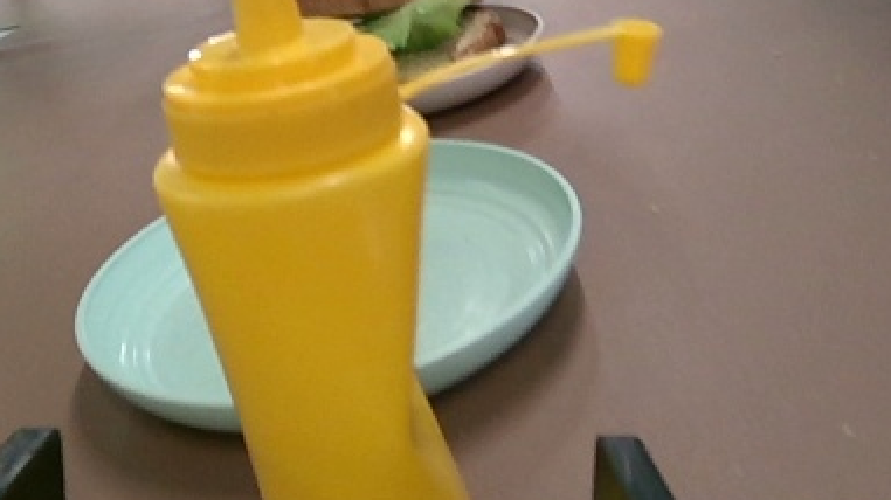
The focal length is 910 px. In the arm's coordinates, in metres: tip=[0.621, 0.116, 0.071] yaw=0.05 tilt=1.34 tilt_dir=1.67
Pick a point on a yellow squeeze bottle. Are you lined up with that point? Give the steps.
Yellow squeeze bottle: pixel (293, 167)
Going straight down, the gripper lands at: (336, 452)
Error right in the image ~ 0.010 m, after correcting for the viewing angle (in raw pixels, the point is left of the landing spot)
Error up in the image ~ -0.018 m, after correcting for the viewing angle (in raw pixels, the point is above the landing spot)
Image right, in the arm's axes = (cos(yaw), sin(yaw)) = (cos(0.05), sin(0.05)) = (0.999, 0.050)
Image up, in the arm's axes = (-sin(yaw), cos(yaw)) = (-0.050, 0.999)
Move = error right * image right + error up * image up = 0.010 * (0.999, 0.050) + (-0.018) * (-0.050, 0.999) = (0.011, -0.017) m
Target = tip + move = (0.621, 0.116) + (0.011, -0.017) = (0.632, 0.099) m
Distance to move = sqrt(0.011**2 + (-0.017)**2) = 0.02025 m
Lined up (within 0.02 m)? 0.02025 >= 0.02, so no
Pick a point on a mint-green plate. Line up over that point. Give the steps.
Mint-green plate: pixel (501, 225)
Going straight down, the gripper lands at: (336, 452)
Error right in the image ~ 0.044 m
Error up in the image ~ 0.206 m
Image right, in the arm's axes = (cos(yaw), sin(yaw)) = (cos(0.05), sin(0.05)) = (0.999, 0.050)
Image up, in the arm's axes = (-sin(yaw), cos(yaw)) = (-0.050, 0.999)
Move = error right * image right + error up * image up = 0.044 * (0.999, 0.050) + 0.206 * (-0.050, 0.999) = (0.034, 0.208) m
Target = tip + move = (0.621, 0.116) + (0.034, 0.208) = (0.655, 0.324) m
Distance to move = sqrt(0.034**2 + 0.208**2) = 0.211 m
Lined up already (within 0.02 m)? 0.211 >= 0.02, so no
